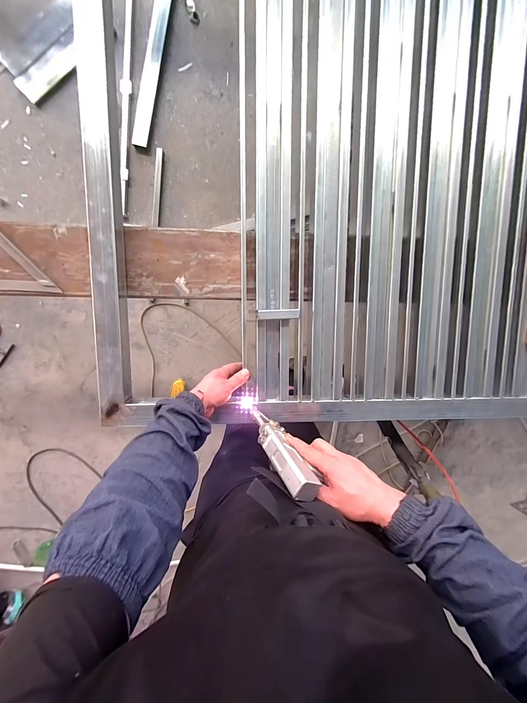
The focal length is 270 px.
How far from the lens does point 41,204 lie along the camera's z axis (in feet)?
3.698

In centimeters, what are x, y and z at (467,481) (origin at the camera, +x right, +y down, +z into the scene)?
(107.3, 68.2, 144.4)

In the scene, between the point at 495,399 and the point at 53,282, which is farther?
the point at 495,399

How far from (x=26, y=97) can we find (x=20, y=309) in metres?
0.824

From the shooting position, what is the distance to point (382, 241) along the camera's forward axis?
0.585 metres

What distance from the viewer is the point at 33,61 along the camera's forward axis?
108.5 centimetres

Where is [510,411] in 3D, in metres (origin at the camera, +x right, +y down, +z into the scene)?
(0.576, 0.141, 0.641)

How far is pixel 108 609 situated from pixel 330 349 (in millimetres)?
518

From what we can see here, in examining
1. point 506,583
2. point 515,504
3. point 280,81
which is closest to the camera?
point 506,583

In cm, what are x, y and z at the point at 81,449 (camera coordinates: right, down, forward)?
(-85.3, 45.9, 129.1)

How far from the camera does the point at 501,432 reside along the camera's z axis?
1.421 meters

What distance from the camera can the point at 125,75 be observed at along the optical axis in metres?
1.083

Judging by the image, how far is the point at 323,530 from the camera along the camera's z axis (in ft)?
1.055

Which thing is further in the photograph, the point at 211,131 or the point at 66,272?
the point at 211,131

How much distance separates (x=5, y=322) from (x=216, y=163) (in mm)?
1118

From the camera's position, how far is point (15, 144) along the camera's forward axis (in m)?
1.076

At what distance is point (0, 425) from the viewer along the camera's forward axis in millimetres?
1212

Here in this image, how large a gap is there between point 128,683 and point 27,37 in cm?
187.0

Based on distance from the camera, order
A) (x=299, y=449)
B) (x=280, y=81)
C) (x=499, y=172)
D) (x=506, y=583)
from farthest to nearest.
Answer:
1. (x=499, y=172)
2. (x=280, y=81)
3. (x=299, y=449)
4. (x=506, y=583)

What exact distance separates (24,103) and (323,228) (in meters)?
1.361

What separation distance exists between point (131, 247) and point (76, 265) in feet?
0.395

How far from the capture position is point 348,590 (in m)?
0.248

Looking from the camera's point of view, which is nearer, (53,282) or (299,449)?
(299,449)
